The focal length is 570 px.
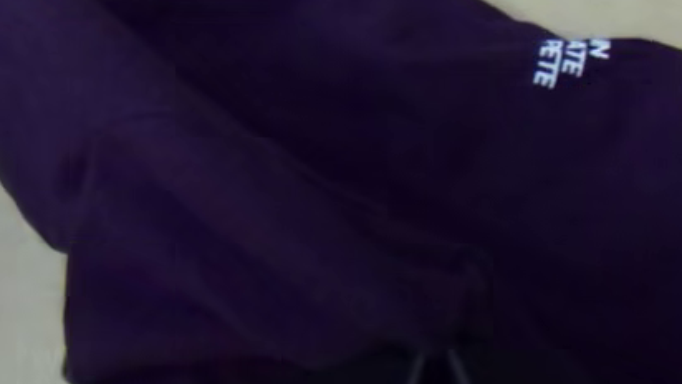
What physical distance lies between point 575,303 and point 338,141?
0.348 ft

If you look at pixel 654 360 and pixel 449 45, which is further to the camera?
pixel 449 45

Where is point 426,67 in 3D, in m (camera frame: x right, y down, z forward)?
(0.030, -0.045, 0.199)

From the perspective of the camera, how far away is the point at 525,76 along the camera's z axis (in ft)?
0.602

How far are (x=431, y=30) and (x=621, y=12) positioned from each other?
3.27 inches

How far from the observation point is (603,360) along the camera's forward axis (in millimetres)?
168

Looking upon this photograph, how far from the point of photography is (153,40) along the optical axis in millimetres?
273

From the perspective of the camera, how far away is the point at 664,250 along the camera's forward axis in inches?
6.29

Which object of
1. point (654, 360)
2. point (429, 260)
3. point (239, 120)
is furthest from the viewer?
point (239, 120)

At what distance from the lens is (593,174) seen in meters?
0.174

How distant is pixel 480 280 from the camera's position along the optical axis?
0.186 metres

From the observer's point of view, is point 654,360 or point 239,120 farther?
point 239,120

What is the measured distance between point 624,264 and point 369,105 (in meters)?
0.108

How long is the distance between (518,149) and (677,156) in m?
0.054

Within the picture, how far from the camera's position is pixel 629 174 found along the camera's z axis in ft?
0.552

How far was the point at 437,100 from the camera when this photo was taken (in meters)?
0.198

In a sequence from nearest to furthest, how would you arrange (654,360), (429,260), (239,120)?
(654,360)
(429,260)
(239,120)

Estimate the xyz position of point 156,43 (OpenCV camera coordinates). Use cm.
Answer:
(-9.5, -7.4, 27.2)

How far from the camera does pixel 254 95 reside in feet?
0.788

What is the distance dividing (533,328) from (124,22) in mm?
249

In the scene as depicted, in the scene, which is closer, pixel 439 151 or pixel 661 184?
pixel 661 184

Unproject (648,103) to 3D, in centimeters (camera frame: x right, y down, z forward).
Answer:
(10.2, -3.0, 16.9)

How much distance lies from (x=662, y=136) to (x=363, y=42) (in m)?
0.116
